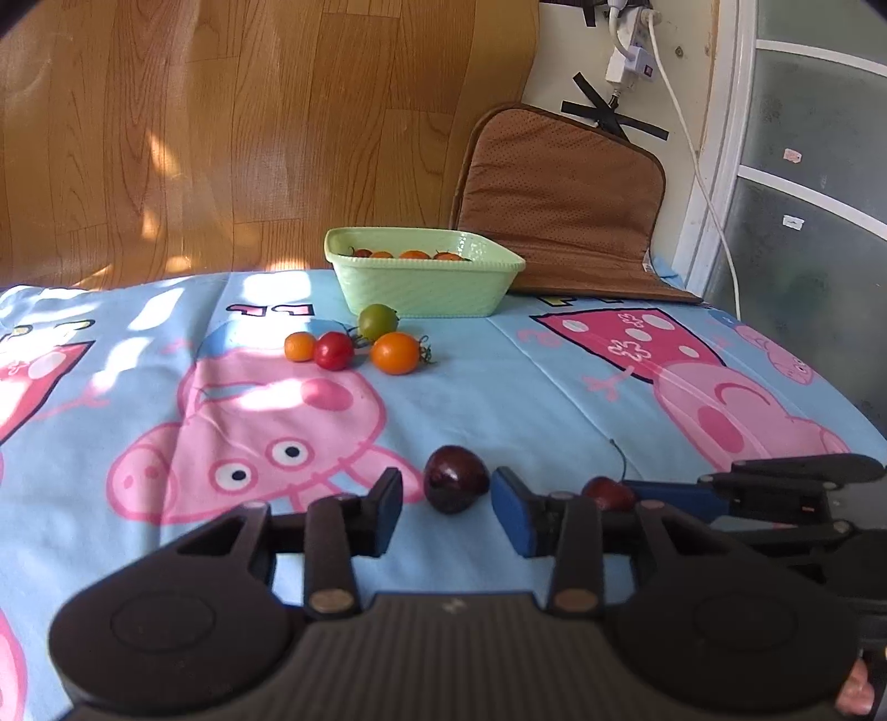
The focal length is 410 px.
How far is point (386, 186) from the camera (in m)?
0.475
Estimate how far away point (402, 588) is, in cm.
14.1
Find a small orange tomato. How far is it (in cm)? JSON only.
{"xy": [300, 344], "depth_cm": 25.6}
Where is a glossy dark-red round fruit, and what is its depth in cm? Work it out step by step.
Location: (454, 479)
Edge pixels: (428, 499), (478, 457)
Size in pixels = √((478 - 428)² + (499 - 457)²) = 65 px
Real size ≈ 2.8 cm
Depth = focal length · real size / size in pixels = 410 · 2.8 / 65 = 17.7 cm
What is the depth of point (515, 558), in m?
0.159
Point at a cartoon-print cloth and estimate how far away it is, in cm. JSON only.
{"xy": [152, 409], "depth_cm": 19.5}
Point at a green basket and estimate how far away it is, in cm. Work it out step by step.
Location: (420, 289)
Edge pixels: (334, 270), (515, 275)
Size in pixels = √((515 - 334)² + (275 - 270)²) = 181 px
Real size ≈ 15.1 cm
Depth = focal length · real size / size in pixels = 410 · 15.1 / 181 = 34.2 cm
